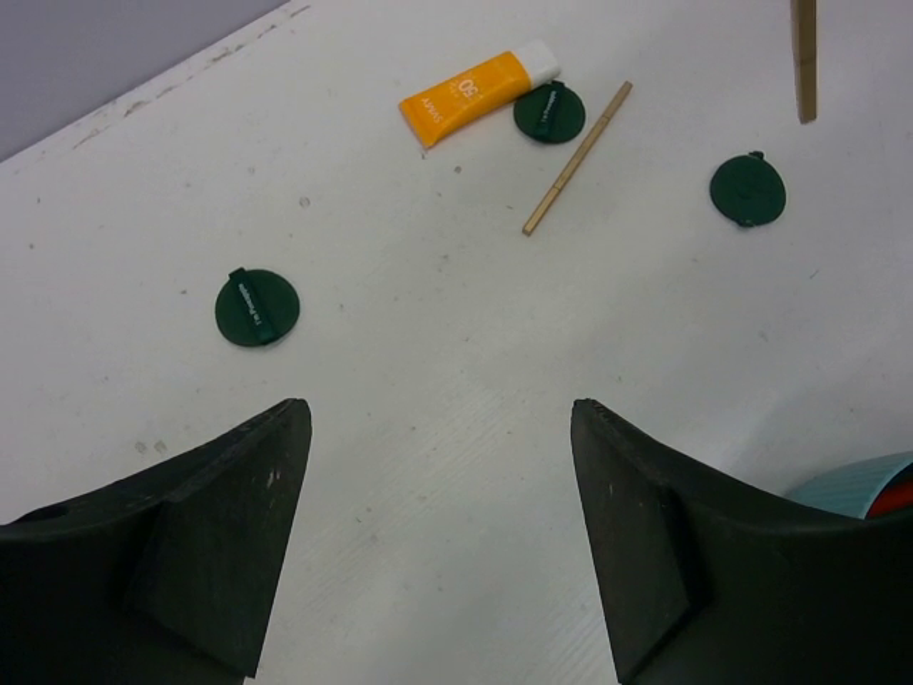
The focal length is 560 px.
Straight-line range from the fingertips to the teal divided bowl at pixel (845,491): 9in.
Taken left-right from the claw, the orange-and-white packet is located 1in right.
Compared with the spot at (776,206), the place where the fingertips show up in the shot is lower.
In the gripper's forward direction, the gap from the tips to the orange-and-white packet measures 12in.
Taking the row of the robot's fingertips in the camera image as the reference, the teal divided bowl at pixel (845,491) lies below it.
